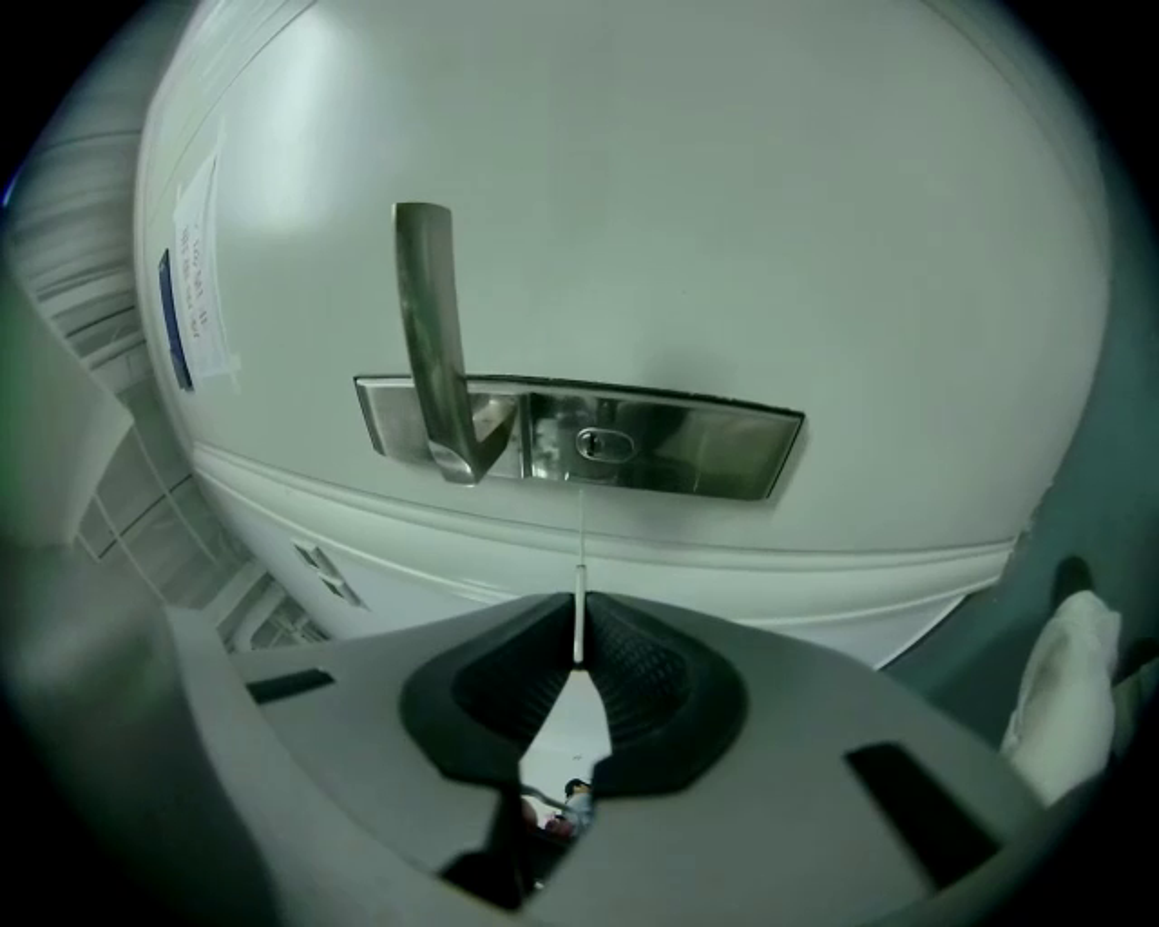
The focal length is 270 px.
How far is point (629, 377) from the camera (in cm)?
15.8
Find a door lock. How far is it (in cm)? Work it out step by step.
Pixel: (603, 446)
Endpoints: (576, 446), (634, 446)
Size in the image = 634 - 576 = 58 px
Physical size ≈ 3.7 cm
Depth = focal length × physical size / size in the image = 270 × 3.7 / 58 = 17.2 cm
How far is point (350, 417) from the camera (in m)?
0.21
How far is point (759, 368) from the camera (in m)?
0.14
